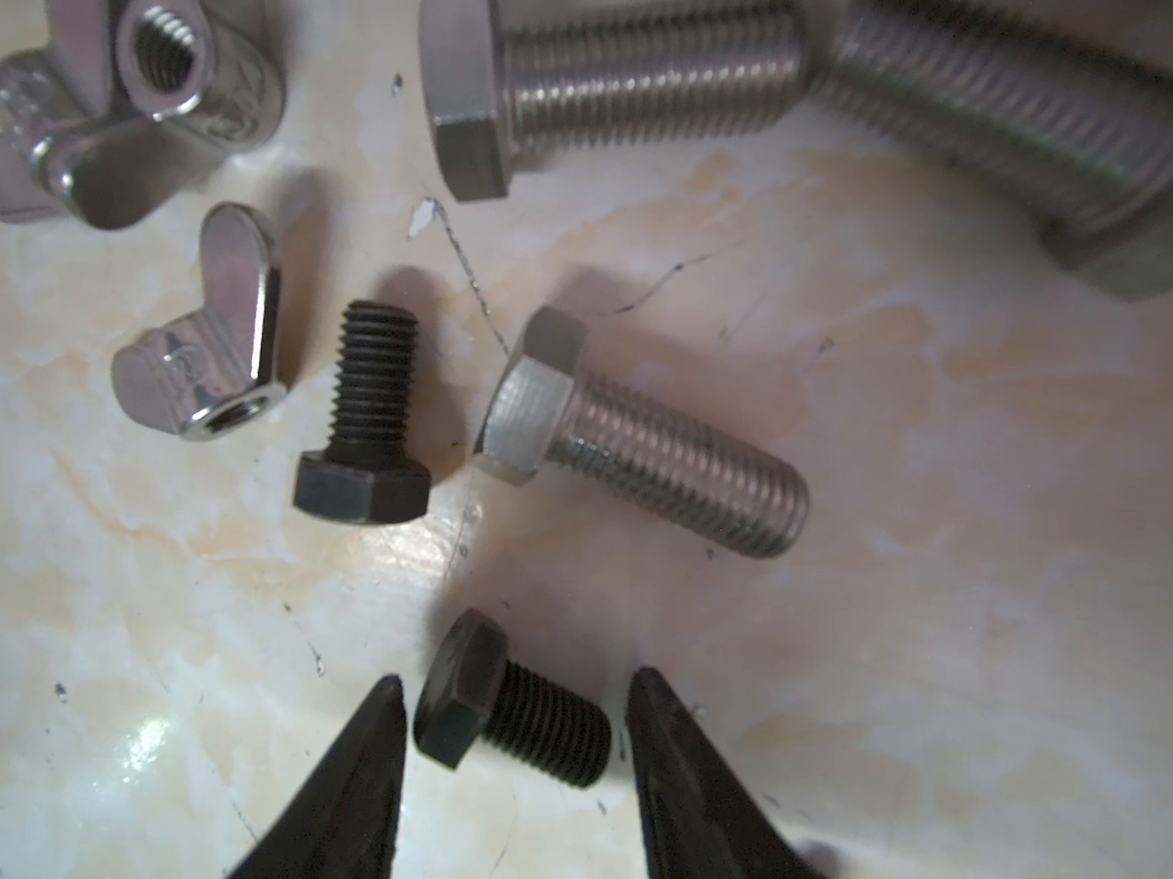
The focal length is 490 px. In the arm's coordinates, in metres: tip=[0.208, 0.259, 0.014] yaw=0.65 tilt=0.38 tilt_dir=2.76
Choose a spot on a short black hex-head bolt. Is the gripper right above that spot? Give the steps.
Short black hex-head bolt: at (516, 724)
Where the gripper would land: (524, 709)
Gap right in the image ≈ 0.000 m
Gap up in the image ≈ 0.000 m
Image right, in the arm's axes = (cos(yaw), sin(yaw)) = (cos(0.65), sin(0.65)) = (0.796, 0.605)
Image up, in the arm's axes = (-sin(yaw), cos(yaw)) = (-0.605, 0.796)
Move = gap right · image right + gap up · image up = 0.000 · (0.796, 0.605) + 0.000 · (-0.605, 0.796) = (0.000, 0.000) m
Goal = tip + move = (0.208, 0.259) + (0.000, 0.000) = (0.208, 0.259) m
Distance to move = √(0.000² + 0.000²) = 0.000 m
Lined up (within 0.02 m)? 0.000 < 0.02, so yes
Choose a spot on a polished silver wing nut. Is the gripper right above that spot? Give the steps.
Polished silver wing nut: at (204, 365)
Where the gripper would land: (524, 709)
Gap right in the image ≈ -0.053 m
Gap up in the image ≈ 0.061 m
Image right, in the arm's axes = (cos(yaw), sin(yaw)) = (cos(0.65), sin(0.65)) = (0.796, 0.605)
Image up, in the arm's axes = (-sin(yaw), cos(yaw)) = (-0.605, 0.796)
Move = gap right · image right + gap up · image up = -0.053 · (0.796, 0.605) + 0.061 · (-0.605, 0.796) = (-0.079, 0.016) m
Goal = tip + move = (0.208, 0.259) + (-0.079, 0.016) = (0.129, 0.275) m
Distance to move = √((-0.079)² + 0.016²) = 0.081 m
Lined up (within 0.02 m)? 0.081 ≥ 0.02, so no
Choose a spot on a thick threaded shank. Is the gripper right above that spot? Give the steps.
Thick threaded shank: at (647, 456)
Where the gripper would land: (524, 709)
Gap right in the image ≈ 0.021 m
Gap up in the image ≈ 0.049 m
Image right, in the arm's axes = (cos(yaw), sin(yaw)) = (cos(0.65), sin(0.65)) = (0.796, 0.605)
Image up, in the arm's axes = (-sin(yaw), cos(yaw)) = (-0.605, 0.796)
Move = gap right · image right + gap up · image up = 0.021 · (0.796, 0.605) + 0.049 · (-0.605, 0.796) = (-0.013, 0.052) m
Goal = tip + move = (0.208, 0.259) + (-0.013, 0.052) = (0.195, 0.311) m
Distance to move = √((-0.013)² + 0.052²) = 0.054 m
Lined up (within 0.02 m)? 0.054 ≥ 0.02, so no
